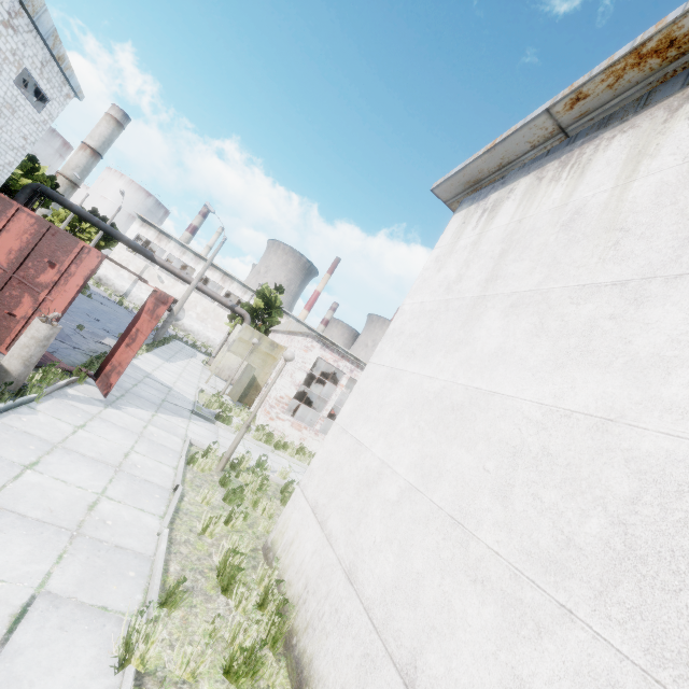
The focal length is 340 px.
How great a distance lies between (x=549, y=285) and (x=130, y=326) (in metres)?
10.1

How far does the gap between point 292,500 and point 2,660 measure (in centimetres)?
407

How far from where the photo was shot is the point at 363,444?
17.6 ft

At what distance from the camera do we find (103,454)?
6.23 meters

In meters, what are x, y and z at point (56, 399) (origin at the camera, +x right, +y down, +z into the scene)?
(-6.09, 1.17, 7.29)

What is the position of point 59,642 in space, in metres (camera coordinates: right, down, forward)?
(-2.44, 2.55, 2.96)

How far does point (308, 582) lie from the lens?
4.62 m

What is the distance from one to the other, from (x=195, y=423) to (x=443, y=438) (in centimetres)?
943

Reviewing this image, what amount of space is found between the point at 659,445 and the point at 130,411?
10.3 metres

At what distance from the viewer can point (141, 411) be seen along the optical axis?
372 inches

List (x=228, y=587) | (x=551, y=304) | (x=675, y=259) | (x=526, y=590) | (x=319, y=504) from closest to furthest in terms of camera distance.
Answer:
(x=526, y=590)
(x=675, y=259)
(x=551, y=304)
(x=228, y=587)
(x=319, y=504)

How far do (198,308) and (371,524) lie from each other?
4636 cm

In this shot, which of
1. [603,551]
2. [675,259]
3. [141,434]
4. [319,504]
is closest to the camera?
[603,551]

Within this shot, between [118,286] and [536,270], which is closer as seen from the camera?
[536,270]

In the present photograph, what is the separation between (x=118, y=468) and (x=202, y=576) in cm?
266

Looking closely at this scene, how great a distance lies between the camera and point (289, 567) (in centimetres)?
519

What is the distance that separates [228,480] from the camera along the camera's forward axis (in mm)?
7816

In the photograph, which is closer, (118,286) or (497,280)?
(497,280)

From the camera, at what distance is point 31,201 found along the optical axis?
23859 mm

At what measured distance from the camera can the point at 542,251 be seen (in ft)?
14.4

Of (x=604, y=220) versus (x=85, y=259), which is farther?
(x=85, y=259)

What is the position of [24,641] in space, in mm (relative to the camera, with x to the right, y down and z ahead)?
(-2604, 2411, 2801)

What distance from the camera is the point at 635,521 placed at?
2.22 m
